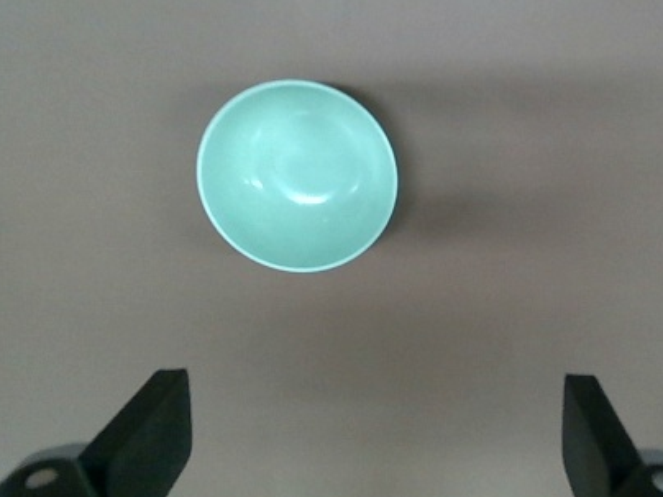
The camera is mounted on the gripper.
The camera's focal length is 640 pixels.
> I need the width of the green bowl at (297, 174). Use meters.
about 0.135 m
